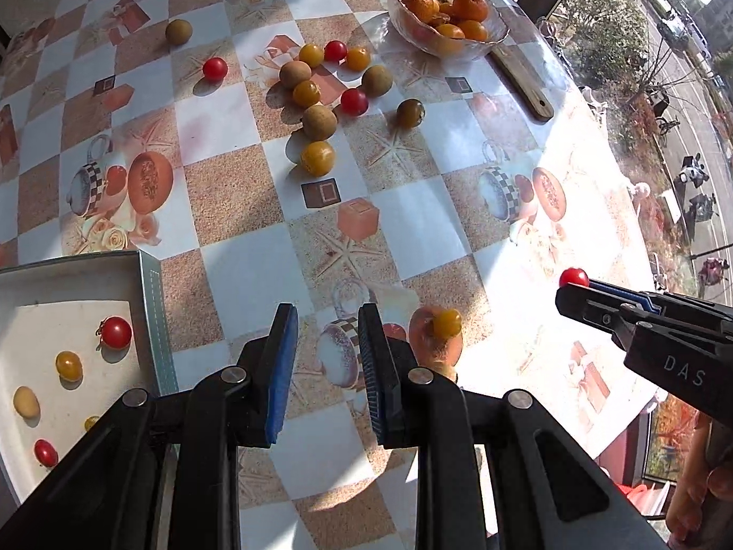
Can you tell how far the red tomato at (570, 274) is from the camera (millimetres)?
146mm

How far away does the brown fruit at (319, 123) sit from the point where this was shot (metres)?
0.229m

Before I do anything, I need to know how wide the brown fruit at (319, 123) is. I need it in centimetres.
2.5cm

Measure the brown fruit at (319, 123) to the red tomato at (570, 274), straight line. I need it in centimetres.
19.3cm

